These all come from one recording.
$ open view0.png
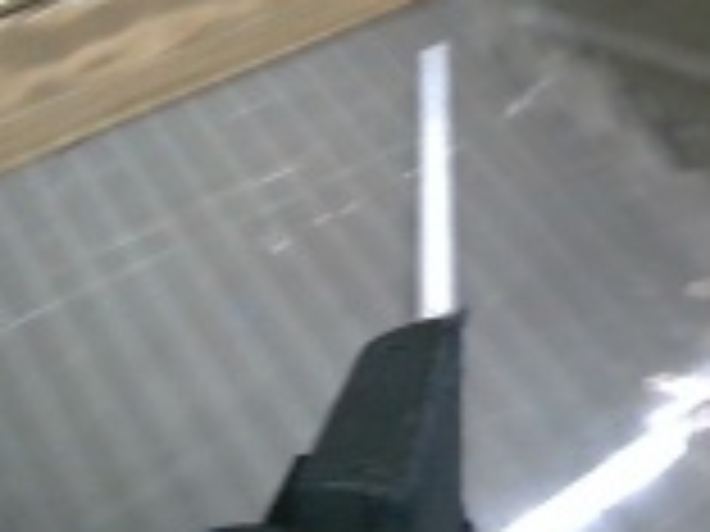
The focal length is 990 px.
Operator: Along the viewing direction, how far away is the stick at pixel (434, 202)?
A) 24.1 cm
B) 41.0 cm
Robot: A
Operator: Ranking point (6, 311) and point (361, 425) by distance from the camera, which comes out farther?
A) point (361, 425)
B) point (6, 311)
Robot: B
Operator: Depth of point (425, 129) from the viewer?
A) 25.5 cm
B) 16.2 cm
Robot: A
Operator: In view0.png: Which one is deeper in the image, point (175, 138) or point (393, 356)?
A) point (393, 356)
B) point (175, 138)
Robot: B
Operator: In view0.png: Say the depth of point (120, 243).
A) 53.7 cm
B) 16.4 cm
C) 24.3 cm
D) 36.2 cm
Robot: C
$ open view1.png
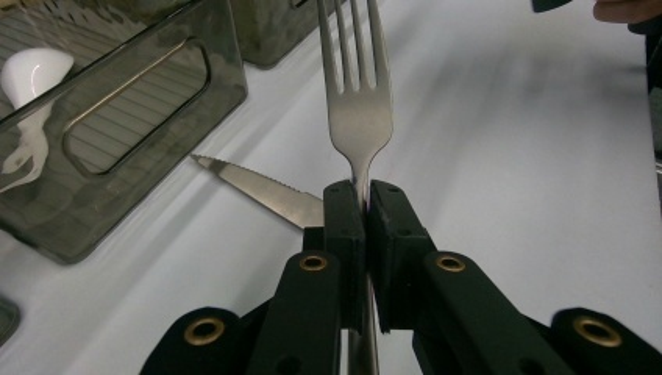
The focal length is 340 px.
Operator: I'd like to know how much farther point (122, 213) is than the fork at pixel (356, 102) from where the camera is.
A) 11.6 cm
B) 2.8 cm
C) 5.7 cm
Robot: C
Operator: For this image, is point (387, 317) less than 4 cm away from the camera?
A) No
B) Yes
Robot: A
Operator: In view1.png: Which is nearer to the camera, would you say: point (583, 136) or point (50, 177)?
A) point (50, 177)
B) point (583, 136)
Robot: A
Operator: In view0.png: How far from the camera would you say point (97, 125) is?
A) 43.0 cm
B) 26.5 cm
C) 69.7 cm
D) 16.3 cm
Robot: B
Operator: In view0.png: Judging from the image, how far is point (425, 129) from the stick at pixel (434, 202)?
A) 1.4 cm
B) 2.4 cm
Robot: B
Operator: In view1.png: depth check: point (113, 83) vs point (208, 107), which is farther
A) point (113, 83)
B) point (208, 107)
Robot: B
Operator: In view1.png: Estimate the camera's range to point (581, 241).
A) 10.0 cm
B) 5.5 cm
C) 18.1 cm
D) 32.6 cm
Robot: C
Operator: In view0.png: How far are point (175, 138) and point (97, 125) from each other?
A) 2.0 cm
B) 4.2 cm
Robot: A
